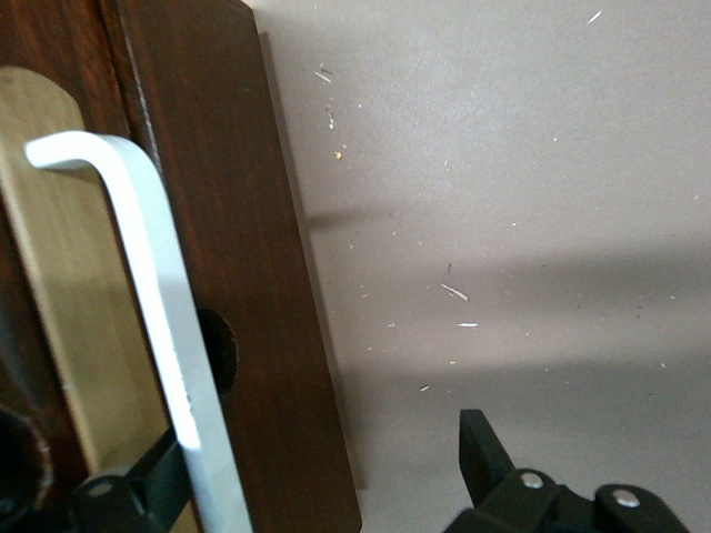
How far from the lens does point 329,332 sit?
0.910 ft

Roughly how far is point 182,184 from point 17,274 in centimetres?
6.9

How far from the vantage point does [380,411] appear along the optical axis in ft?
0.911

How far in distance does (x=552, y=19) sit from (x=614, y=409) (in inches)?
7.98

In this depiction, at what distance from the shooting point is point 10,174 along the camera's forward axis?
11.4cm

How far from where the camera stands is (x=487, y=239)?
235 millimetres

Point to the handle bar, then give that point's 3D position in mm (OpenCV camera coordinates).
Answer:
[156,288], at (-54, 5, 115)

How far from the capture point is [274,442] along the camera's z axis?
0.207 meters

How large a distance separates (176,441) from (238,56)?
0.187 meters

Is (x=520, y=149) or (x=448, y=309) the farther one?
(x=448, y=309)

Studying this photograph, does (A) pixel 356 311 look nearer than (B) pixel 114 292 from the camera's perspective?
No

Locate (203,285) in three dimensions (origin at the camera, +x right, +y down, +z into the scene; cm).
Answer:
(-6.3, 0.6, 17.4)

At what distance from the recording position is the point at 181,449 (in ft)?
0.406

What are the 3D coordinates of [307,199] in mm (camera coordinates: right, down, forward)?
(-32, -44, 263)

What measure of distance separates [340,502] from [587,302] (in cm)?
18.8

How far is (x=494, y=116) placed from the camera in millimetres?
221

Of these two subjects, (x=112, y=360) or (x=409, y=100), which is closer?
(x=112, y=360)

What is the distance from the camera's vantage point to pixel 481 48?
0.708 ft
